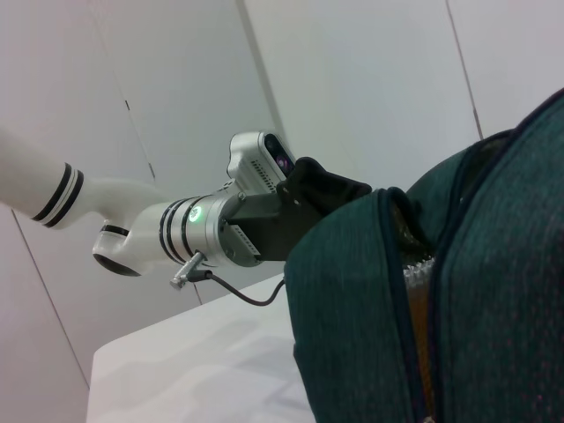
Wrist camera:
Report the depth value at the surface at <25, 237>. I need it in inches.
54.4 inches.
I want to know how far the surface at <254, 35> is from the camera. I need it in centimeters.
138.7 centimeters.
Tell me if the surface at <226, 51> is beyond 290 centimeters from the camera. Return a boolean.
False
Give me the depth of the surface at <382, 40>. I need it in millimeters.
832 millimeters.
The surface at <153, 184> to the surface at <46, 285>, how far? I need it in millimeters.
385 millimeters.
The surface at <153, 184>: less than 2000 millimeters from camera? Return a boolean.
True
